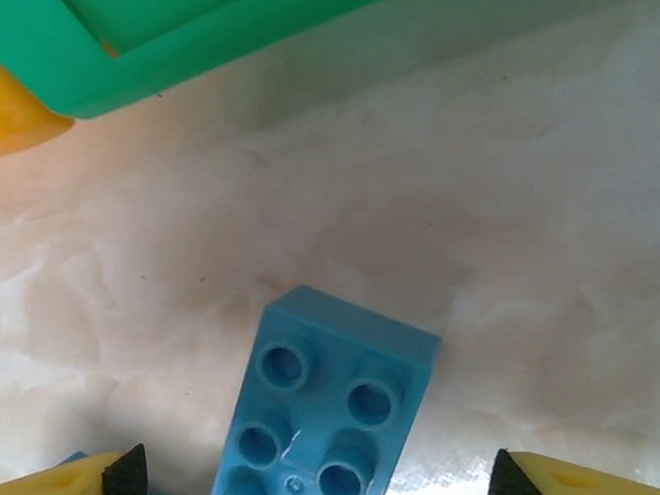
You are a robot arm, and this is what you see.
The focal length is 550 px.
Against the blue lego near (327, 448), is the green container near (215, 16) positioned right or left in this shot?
left
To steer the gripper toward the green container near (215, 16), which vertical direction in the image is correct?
up
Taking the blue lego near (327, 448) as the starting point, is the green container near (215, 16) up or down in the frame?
up
